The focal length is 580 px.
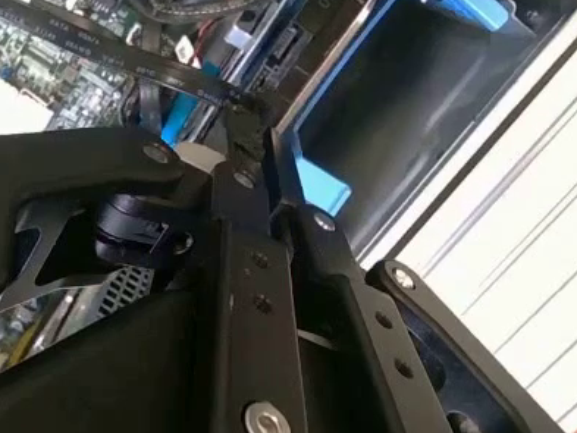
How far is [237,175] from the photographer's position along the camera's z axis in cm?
12.1

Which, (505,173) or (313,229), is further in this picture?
(505,173)

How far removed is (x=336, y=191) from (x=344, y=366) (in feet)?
0.355

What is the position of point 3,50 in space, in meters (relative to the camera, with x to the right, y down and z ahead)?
(-0.154, -0.089, 0.294)

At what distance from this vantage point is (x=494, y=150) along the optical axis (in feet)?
1.186

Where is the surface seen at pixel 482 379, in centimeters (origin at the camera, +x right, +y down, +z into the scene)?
(3.2, 2.7, 10.3)

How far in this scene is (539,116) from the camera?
354 mm

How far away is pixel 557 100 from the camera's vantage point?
1.149 feet

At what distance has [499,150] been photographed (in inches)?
14.24

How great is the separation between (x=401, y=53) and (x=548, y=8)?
0.351ft

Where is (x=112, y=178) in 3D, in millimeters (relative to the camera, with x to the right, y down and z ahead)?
(-30, -6, 95)

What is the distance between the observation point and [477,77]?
0.206 metres

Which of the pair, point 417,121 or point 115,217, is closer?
point 115,217

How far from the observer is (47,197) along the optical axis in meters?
0.084

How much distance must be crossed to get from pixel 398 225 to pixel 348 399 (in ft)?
0.358

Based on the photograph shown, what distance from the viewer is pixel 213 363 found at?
71mm

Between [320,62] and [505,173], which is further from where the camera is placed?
[505,173]

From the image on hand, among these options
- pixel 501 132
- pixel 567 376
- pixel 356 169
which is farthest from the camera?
pixel 567 376

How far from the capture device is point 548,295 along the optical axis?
40.4 centimetres

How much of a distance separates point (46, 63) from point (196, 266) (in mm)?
251

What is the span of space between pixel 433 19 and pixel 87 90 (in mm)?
182

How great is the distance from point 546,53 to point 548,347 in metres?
0.304

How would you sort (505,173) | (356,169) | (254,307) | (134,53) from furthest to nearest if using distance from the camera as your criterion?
(505,173)
(356,169)
(134,53)
(254,307)
